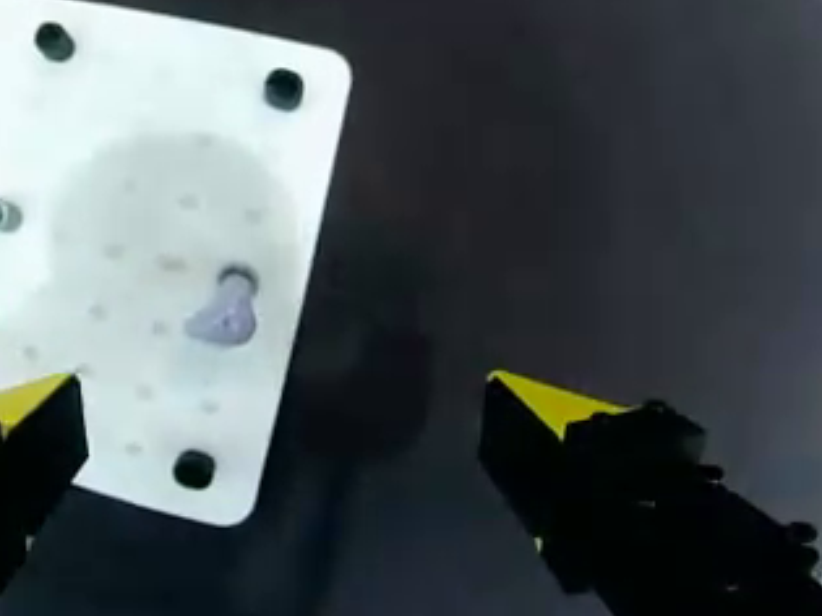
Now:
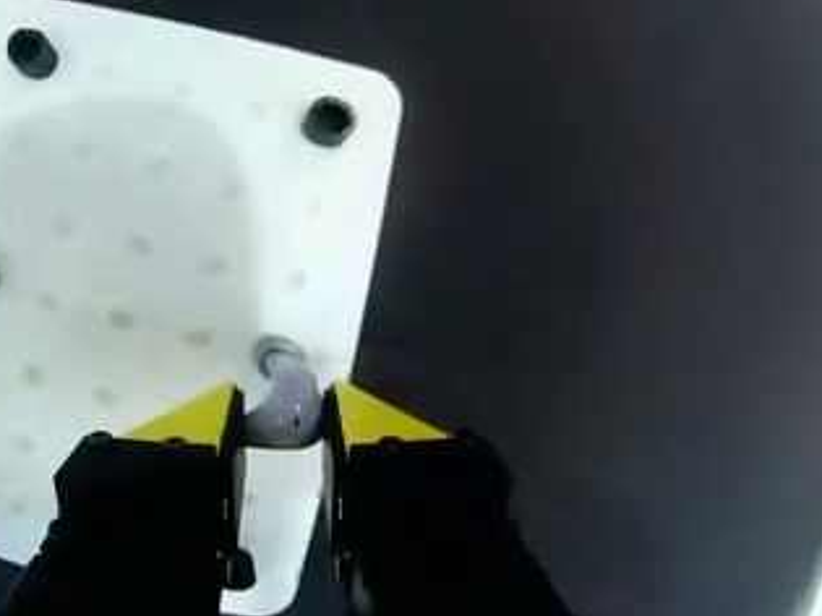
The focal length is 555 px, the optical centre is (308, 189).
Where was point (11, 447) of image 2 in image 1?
[21, 355]
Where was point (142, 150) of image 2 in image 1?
[136, 115]
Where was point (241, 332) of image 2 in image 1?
[209, 260]
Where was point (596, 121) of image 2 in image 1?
[542, 90]
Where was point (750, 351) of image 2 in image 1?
[722, 316]
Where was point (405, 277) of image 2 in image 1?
[354, 222]
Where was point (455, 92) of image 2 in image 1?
[403, 66]
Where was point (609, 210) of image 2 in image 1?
[555, 170]
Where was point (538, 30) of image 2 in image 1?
[486, 10]
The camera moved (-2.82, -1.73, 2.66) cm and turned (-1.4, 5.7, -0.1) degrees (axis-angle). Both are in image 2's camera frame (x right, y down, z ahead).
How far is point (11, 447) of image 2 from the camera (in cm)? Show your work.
Same point in image 1: (21, 355)
Lens distortion: too large to triangulate
Estimated depth ≈ 11.6 cm
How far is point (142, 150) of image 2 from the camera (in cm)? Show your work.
Same point in image 1: (136, 115)
Lens distortion: small
Without the rotation = (136, 115) rotated by (1.4, -5.7, 0.1) degrees = (73, 98)
Parallax in x = 73 - 142 = -69 px
Pixels from centre = 73 - 308 = -235 px
Depth = (focal length * move right - pixels from centre * move ahead) / parallax = (555 * (-2.82) - (-235) * 2.66) / (-69) = (-1565.1 - (-625.1)) / (-69) = -940 / (-69) = 13.6 cm
